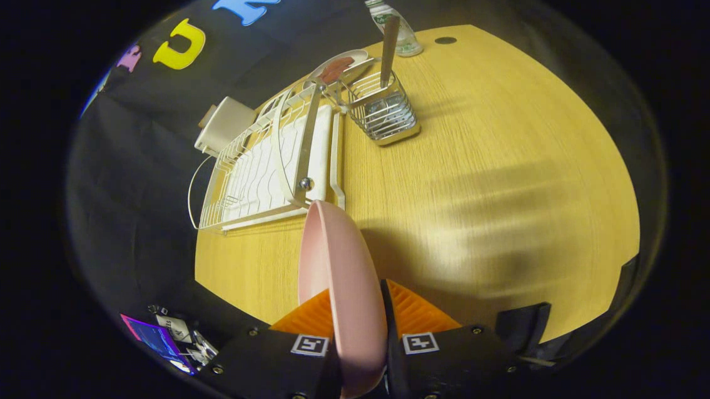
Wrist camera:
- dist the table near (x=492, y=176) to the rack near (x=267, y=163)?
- 41.8 centimeters.
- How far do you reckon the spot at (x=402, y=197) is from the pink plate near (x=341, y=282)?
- 15.1 centimeters.
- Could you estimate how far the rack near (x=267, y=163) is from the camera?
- 41.8 centimeters.
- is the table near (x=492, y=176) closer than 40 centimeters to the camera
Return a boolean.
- True
